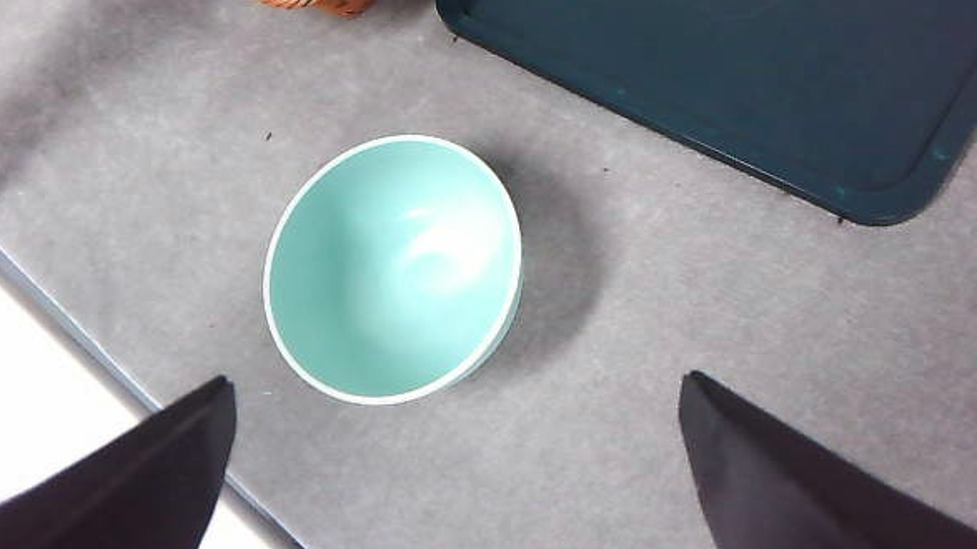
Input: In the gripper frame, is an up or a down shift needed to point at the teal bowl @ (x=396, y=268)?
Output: down
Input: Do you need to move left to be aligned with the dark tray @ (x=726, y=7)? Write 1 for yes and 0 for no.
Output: 0
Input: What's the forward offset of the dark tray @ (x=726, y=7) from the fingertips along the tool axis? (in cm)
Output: 27.5
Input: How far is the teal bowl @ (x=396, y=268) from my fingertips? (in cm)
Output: 25.7
